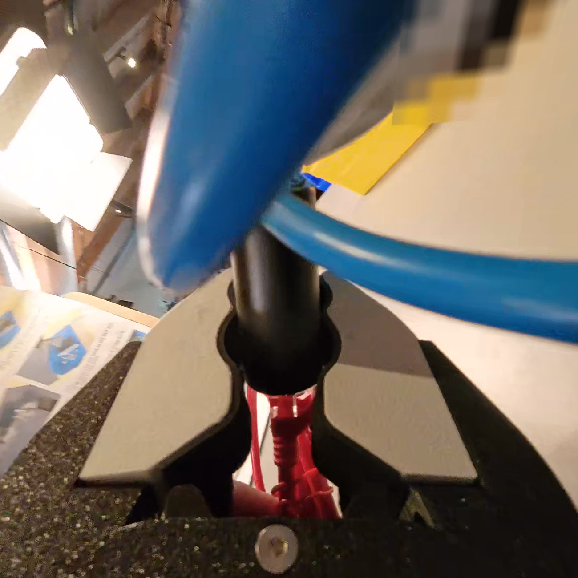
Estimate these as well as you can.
(1) Tell me which of the surface at (280, 414) and the surface at (36, 74) is more distant from the lens.
Solution: surface at (36, 74)
(2) The surface at (107, 54) is how far from the camera in cm? Round it.
Solution: 470
(3) What's the z-distance of the surface at (361, 553) from the camera in cm? Round it.
Solution: 5
(4) What's the z-distance of the surface at (441, 244) from the camera in cm? Round it.
Solution: 32
(5) Depth order question: does the surface at (182, 276) come after the surface at (521, 347) going away from the camera?
Solution: no
(6) What is the direct line distance between the surface at (107, 54) and the surface at (280, 414) in cm? Round it.
Solution: 599
